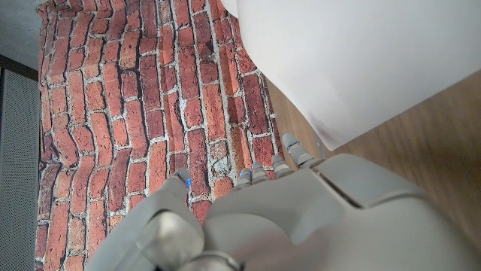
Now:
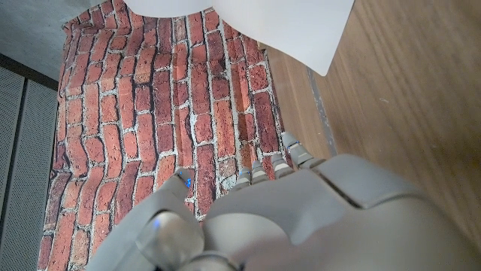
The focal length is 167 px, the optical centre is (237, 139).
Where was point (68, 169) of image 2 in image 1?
[57, 160]
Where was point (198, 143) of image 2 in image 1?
[188, 128]
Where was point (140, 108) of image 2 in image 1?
[127, 94]
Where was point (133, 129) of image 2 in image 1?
[121, 116]
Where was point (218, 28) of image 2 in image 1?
[204, 9]
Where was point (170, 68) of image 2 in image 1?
[156, 52]
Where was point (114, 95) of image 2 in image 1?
[99, 82]
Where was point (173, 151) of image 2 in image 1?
[164, 137]
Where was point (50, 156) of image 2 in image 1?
[37, 148]
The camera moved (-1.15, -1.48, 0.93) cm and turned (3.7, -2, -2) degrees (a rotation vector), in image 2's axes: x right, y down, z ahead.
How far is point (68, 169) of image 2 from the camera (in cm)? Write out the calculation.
Match in image 1: (57, 160)
Lens distortion: small
Without the rotation = (57, 160) rotated by (-3.7, 2, 2) degrees = (67, 164)
Disparity in y = 164 - 169 = -5 px, too small to triangulate
Depth: about 60.5 cm
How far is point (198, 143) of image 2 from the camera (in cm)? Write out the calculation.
Match in image 1: (188, 128)
Lens distortion: small
Without the rotation = (188, 128) rotated by (-3.7, 2, 2) degrees = (195, 137)
Disparity in y = 137 - 143 = -6 px, too small to triangulate
Depth: about 54.2 cm
